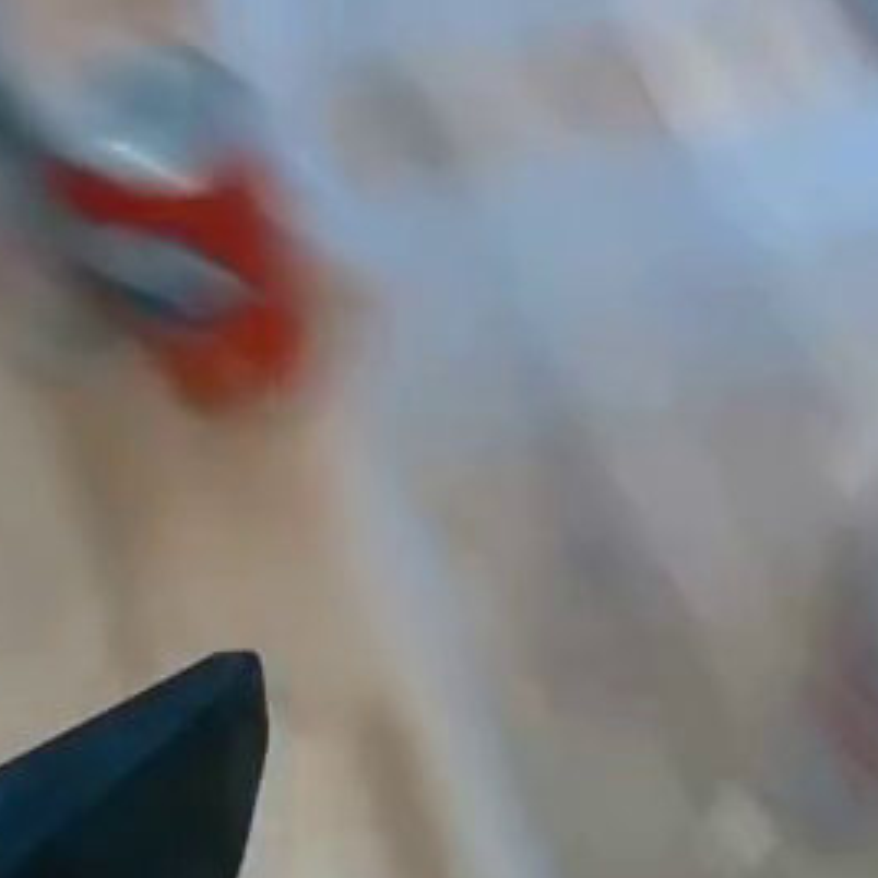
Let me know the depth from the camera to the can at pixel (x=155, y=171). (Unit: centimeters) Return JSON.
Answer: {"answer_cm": 29.1}
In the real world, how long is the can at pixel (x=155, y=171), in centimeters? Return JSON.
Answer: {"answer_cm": 12.5}
